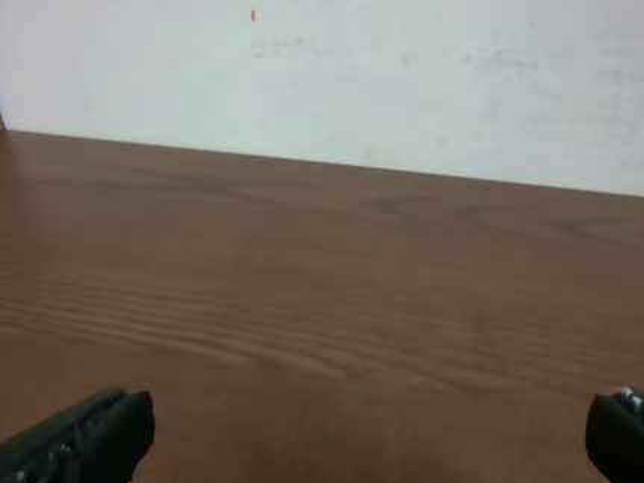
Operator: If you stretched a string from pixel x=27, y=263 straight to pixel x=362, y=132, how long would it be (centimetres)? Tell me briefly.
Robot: The estimated distance from pixel x=362, y=132 to pixel x=27, y=263 is 37.6 cm.
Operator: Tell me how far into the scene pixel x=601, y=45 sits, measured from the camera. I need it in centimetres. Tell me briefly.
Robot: The depth of pixel x=601, y=45 is 49.9 cm.
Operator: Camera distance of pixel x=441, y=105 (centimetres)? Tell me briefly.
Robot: The distance from the camera to pixel x=441, y=105 is 56.7 cm.
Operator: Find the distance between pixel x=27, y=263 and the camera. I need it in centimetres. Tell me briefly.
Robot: From the viewpoint of this photo, pixel x=27, y=263 is 43.4 cm away.
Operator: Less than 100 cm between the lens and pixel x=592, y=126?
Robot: Yes.
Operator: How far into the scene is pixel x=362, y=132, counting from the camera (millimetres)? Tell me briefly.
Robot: Along the camera's viewing axis, pixel x=362, y=132 is 604 mm out.
